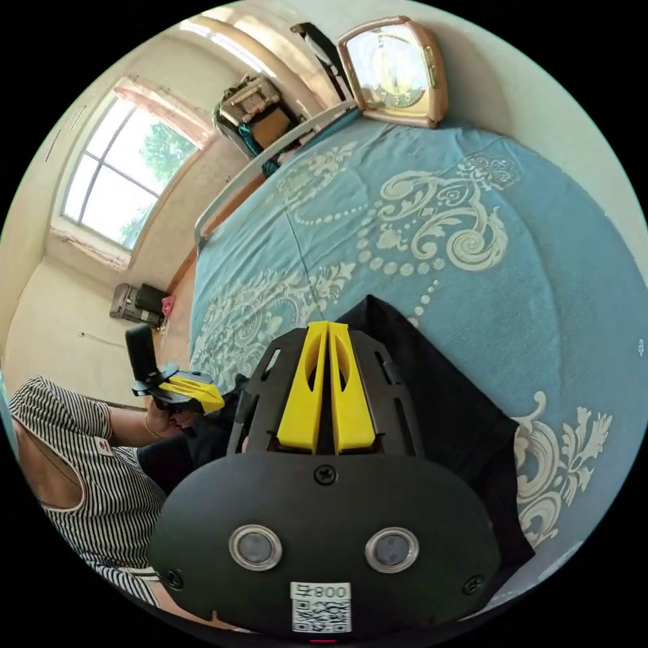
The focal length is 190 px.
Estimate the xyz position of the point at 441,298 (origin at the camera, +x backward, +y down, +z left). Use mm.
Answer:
(-149, -26, -102)

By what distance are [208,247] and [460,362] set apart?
26.45 inches

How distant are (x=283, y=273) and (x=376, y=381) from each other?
235mm

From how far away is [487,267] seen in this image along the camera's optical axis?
13.0 centimetres

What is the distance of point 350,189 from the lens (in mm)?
255

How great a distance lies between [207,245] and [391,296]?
0.610m

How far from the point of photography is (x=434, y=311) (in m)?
0.150

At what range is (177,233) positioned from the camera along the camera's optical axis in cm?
175.1

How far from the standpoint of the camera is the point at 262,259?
311mm

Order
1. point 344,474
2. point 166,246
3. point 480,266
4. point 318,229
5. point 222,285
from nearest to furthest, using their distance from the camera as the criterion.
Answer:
point 344,474 < point 480,266 < point 318,229 < point 222,285 < point 166,246

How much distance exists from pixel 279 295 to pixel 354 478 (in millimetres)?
245

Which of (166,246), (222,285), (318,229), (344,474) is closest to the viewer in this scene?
(344,474)

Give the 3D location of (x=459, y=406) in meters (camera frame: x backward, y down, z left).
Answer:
(-0.115, 0.059, -0.101)

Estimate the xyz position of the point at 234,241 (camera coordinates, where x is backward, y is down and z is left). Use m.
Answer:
(-0.407, -0.215, 0.228)

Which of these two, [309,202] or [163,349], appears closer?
[309,202]

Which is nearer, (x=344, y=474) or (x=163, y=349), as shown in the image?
(x=344, y=474)

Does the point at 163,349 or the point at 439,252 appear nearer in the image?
the point at 439,252

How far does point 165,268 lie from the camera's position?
2.041 meters

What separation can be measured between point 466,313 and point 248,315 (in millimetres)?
283

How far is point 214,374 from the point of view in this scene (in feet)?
0.947

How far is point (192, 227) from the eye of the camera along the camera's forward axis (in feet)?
5.809

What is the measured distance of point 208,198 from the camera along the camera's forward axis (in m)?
1.579

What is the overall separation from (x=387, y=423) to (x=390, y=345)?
10.4 centimetres
